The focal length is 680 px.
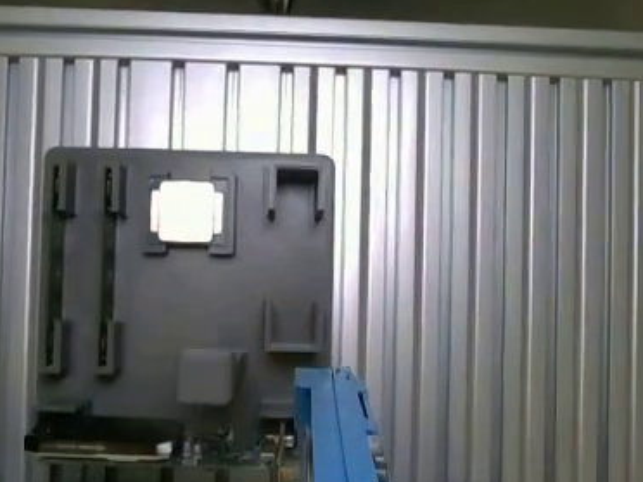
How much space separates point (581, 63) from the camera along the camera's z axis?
52.7cm

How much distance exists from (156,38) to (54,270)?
185 mm

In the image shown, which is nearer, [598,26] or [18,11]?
[18,11]

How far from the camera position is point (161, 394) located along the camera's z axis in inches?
18.22

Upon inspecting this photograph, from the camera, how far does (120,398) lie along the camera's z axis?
45.9 cm

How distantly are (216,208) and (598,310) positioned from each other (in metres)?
0.287

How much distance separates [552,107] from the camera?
525 mm

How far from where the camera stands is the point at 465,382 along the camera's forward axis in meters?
0.489

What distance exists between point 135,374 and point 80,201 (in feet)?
0.417

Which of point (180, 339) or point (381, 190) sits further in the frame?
point (381, 190)

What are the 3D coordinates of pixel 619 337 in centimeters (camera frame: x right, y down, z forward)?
(21.9, 7.2, 50.1)

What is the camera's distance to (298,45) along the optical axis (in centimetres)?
51.7

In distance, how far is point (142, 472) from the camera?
463 millimetres

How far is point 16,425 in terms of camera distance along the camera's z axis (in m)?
0.460

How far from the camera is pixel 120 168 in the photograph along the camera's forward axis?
466 mm

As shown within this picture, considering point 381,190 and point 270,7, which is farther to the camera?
point 270,7

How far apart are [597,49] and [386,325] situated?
0.859 feet

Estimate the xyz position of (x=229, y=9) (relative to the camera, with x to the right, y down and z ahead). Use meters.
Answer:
(-0.182, -0.450, 1.368)

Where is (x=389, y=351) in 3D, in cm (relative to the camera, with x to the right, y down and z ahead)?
(4.9, 8.1, 48.9)

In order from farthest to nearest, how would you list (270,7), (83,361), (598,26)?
(598,26) → (270,7) → (83,361)

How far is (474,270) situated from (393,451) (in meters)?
0.145

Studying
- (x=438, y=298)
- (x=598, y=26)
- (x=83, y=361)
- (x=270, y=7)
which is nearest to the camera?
(x=83, y=361)

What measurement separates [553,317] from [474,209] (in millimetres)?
98
